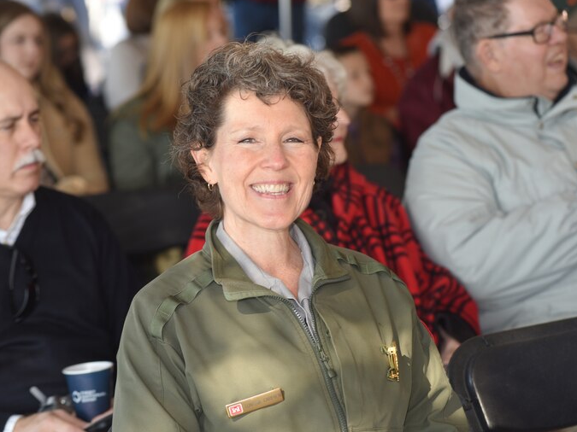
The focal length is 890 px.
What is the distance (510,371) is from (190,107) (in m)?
1.01

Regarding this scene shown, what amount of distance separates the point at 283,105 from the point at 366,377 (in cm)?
61

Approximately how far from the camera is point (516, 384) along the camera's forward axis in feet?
7.25

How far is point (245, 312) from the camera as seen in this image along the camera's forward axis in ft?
5.96

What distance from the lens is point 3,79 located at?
2655 millimetres

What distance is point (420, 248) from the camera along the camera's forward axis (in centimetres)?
294

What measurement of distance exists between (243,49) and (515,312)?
1391mm

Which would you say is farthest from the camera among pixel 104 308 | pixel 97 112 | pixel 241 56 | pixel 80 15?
pixel 80 15

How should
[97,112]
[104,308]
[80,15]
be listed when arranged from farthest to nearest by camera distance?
[80,15] > [97,112] > [104,308]

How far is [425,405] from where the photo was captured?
6.51 feet

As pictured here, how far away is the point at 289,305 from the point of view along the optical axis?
185 cm

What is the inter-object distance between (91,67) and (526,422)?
6.70 m

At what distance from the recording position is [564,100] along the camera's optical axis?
3090mm

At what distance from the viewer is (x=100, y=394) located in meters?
2.28

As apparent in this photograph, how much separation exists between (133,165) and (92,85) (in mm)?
4437

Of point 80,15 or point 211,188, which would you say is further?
point 80,15

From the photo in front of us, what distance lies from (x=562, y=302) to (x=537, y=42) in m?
0.92

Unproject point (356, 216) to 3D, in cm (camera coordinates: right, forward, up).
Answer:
(21, 280, 0)

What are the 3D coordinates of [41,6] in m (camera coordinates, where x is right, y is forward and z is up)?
(-2.26, 8.19, 1.92)

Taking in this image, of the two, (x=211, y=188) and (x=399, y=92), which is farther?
(x=399, y=92)

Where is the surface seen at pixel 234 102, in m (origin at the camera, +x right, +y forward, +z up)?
(-0.12, 1.94, 0.25)

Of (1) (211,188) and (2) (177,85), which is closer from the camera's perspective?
(1) (211,188)

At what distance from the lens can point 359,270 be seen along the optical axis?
2.05 metres
